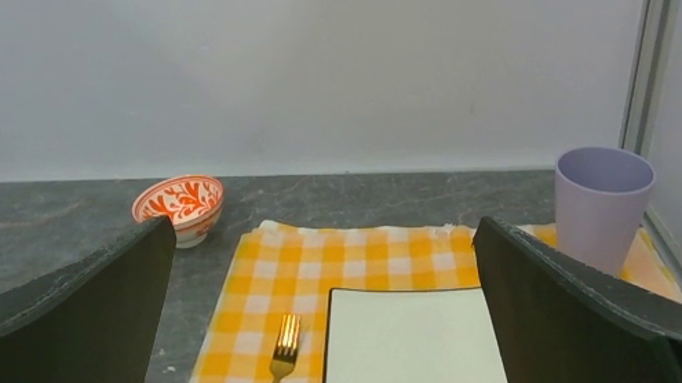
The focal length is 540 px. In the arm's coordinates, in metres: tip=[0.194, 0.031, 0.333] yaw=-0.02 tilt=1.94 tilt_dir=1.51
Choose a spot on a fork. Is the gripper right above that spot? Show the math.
Fork: at (287, 339)
Where the gripper would land: below the picture
Error right in the picture ≈ -0.073 m
Error up in the picture ≈ 0.246 m
Picture right, in the arm's axes = (cos(yaw), sin(yaw)) = (cos(-0.02), sin(-0.02)) = (1.000, -0.020)
Picture up, in the arm's axes = (-sin(yaw), cos(yaw)) = (0.020, 1.000)
Move = error right * picture right + error up * picture up = -0.073 * (1.000, -0.020) + 0.246 * (0.020, 1.000) = (-0.068, 0.247) m
Target = tip + move = (0.194, 0.031) + (-0.068, 0.247) = (0.126, 0.278) m
Distance to move = sqrt((-0.068)^2 + 0.247^2) = 0.256 m
Lined up (within 0.02 m)? 0.256 >= 0.02, so no
